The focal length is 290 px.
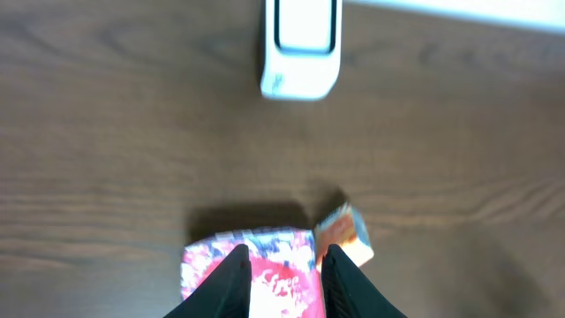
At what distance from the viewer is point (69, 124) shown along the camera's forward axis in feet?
0.966

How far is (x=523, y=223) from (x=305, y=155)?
1.191 ft

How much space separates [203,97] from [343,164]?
192 millimetres

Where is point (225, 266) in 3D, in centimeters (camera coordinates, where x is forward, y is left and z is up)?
(7.6, 1.6, -2.8)

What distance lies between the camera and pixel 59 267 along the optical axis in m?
0.270

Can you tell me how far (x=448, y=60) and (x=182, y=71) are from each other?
0.404 meters

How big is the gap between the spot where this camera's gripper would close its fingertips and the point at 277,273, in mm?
183

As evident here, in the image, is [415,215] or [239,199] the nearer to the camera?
[239,199]

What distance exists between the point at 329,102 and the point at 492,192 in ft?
0.936

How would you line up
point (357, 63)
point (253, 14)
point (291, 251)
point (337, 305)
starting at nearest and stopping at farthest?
point (337, 305) < point (291, 251) < point (253, 14) < point (357, 63)

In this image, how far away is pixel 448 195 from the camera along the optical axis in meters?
0.405

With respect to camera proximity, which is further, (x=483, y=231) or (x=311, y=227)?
(x=483, y=231)

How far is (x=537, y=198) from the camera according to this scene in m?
0.450

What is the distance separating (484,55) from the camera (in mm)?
480

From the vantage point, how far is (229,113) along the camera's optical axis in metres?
0.342

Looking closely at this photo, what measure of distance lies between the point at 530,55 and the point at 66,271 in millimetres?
754

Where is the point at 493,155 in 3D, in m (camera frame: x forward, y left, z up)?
(0.443, -0.325, 0.007)

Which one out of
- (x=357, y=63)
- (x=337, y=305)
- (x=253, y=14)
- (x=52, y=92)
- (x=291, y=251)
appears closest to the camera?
(x=337, y=305)

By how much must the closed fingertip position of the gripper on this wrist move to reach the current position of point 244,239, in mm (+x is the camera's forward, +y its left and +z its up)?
(174, 37, -42)

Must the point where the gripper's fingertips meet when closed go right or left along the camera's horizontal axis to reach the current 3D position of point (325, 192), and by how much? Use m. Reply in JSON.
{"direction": "right", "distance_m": 0.051}

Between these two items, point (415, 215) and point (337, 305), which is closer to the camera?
point (337, 305)

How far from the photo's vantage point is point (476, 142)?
0.438m

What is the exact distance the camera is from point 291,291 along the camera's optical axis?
0.263m

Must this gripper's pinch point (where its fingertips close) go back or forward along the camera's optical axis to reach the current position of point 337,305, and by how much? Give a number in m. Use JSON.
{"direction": "back", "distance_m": 0.021}

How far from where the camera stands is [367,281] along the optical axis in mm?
69

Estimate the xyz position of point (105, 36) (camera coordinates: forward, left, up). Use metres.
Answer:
(0.319, 0.202, 0.138)

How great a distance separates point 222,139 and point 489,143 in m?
0.408
